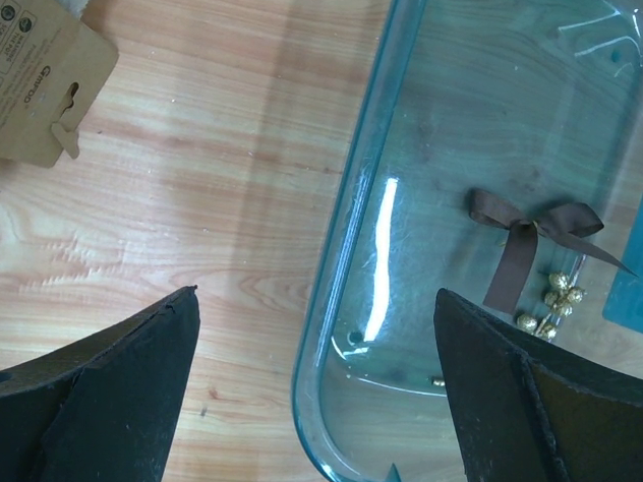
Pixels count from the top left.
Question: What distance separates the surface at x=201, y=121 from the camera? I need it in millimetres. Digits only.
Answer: 260

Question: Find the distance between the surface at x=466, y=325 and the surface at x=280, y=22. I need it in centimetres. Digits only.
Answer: 21.6

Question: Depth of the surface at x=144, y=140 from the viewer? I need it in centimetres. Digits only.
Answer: 25.5

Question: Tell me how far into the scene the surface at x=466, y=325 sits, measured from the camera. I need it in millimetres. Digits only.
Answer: 116

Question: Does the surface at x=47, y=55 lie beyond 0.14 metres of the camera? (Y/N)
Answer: Y

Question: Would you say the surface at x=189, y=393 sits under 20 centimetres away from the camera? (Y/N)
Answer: N

